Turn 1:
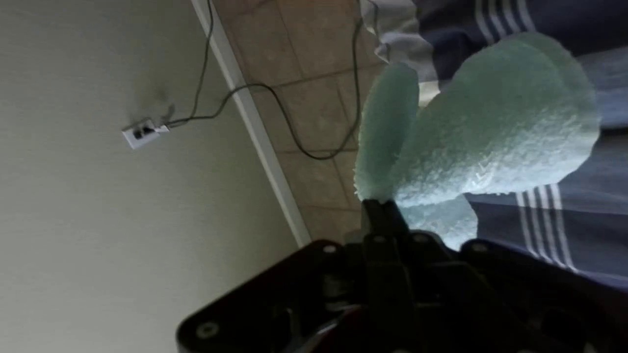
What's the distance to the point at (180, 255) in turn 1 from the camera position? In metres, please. 1.4 meters
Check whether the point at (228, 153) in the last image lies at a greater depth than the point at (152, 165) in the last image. Yes
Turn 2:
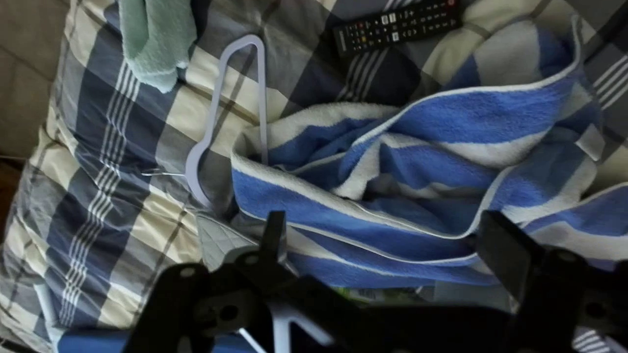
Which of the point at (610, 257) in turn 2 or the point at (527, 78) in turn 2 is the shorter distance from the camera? The point at (527, 78) in turn 2
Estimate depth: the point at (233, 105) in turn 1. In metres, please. 1.6 meters
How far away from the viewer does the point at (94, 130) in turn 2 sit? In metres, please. 0.6 meters
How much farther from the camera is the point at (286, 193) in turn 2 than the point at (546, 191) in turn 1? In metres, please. 0.2 meters
